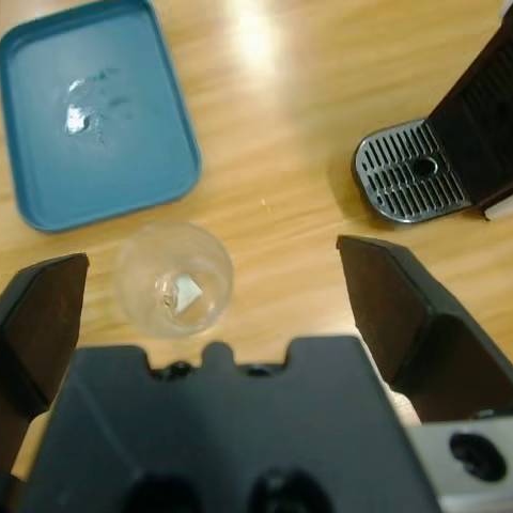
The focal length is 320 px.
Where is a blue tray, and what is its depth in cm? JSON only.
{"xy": [103, 143], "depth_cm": 30.2}
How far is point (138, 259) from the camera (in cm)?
27.9
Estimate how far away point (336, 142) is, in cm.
29.1
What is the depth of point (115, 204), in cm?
28.8
